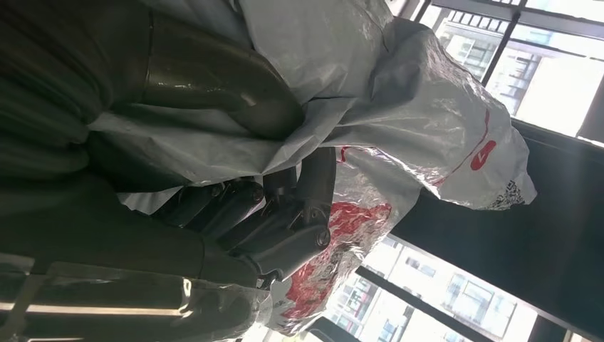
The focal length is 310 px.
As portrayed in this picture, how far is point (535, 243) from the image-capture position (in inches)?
10.58

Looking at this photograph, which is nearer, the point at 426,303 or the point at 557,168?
the point at 557,168

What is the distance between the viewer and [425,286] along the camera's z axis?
277.9 centimetres

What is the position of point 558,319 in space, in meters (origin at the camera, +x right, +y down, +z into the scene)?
(0.212, 0.119, 0.250)

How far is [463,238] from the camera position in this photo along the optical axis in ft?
0.933

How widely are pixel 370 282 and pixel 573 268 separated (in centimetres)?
280.4

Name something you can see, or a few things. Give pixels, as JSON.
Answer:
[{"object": "crumpled package", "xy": [399, 121]}]

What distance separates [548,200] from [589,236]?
40 mm

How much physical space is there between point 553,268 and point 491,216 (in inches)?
2.42

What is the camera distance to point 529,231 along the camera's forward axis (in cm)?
27.3

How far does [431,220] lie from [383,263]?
2823 mm

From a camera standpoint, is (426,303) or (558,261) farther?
(426,303)

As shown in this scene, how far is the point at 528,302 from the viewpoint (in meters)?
0.257

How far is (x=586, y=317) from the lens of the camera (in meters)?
0.246

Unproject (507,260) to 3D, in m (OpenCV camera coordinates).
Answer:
(0.184, 0.076, 0.270)

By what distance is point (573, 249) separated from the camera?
26.1 centimetres

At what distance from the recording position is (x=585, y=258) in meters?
0.257
